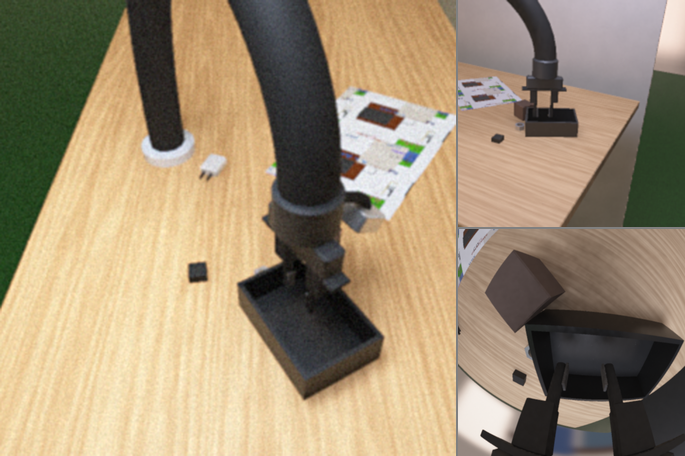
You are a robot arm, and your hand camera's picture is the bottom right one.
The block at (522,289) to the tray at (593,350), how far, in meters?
They're about 0.104m apart.
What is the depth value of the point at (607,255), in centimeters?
It's about 7.5cm away.
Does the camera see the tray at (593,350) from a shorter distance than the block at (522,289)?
no
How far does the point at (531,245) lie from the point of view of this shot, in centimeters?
About 7.6cm from the camera.
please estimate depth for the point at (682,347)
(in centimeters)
That's 10.8cm.
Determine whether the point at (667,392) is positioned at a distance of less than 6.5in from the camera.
no
